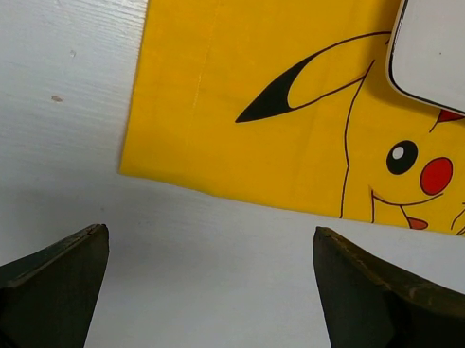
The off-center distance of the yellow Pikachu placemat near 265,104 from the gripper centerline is 1.4 inches right.
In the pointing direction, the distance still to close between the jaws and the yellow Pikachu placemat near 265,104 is 5.3 inches.
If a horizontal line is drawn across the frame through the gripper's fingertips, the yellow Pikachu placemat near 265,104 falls above it.
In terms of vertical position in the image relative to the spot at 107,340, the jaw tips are further up.
